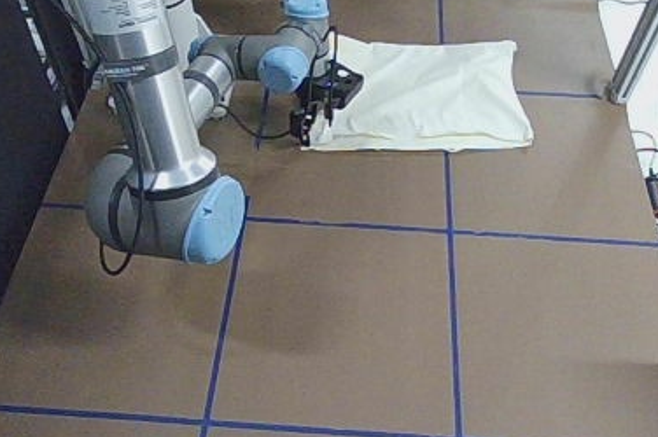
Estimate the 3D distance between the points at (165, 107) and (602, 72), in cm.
113.5
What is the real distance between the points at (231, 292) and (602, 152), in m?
0.821
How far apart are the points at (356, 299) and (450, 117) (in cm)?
49.9
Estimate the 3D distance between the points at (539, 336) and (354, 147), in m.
0.533
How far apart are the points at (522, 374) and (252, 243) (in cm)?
53.2
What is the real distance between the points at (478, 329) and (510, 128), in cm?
49.2
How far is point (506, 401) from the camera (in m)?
1.042
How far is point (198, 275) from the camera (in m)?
1.177
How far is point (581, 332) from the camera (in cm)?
111.2
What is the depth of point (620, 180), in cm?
130.7
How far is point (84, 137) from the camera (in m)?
1.367
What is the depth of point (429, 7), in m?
1.636
